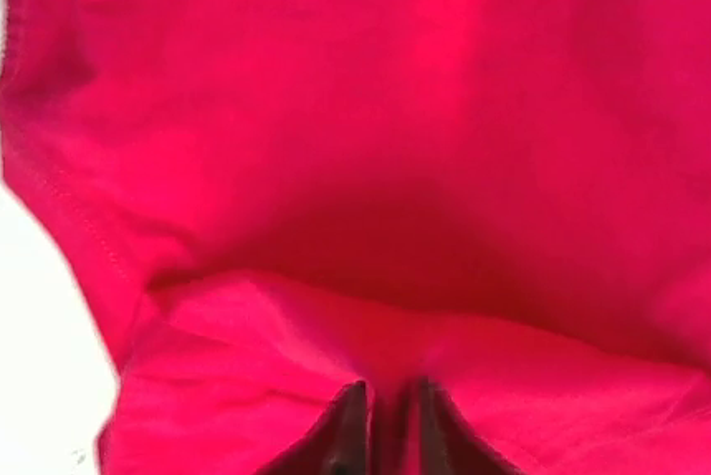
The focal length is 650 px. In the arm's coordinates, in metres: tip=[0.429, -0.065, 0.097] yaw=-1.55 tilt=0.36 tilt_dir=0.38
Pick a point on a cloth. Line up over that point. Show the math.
Cloth: at (566, 167)
Going straight down, the gripper lands at: (424, 244)
Error right in the image: about 0.044 m
Error up in the image: about 0.027 m
Image right, in the arm's axes = (cos(yaw), sin(yaw)) = (cos(-1.55), sin(-1.55)) = (0.021, -1.000)
Image up, in the arm's axes = (-sin(yaw), cos(yaw)) = (1.000, 0.021)
Move = error right * image right + error up * image up = 0.044 * (0.021, -1.000) + 0.027 * (1.000, 0.021) = (0.028, -0.043) m
New position = tip + move = (0.429, -0.065) + (0.028, -0.043) = (0.457, -0.108) m
Length of the move = sqrt(0.028^2 + (-0.043)^2) = 0.051 m
Lined up to begin with (within 0.02 m)? 0.051 >= 0.02, so no
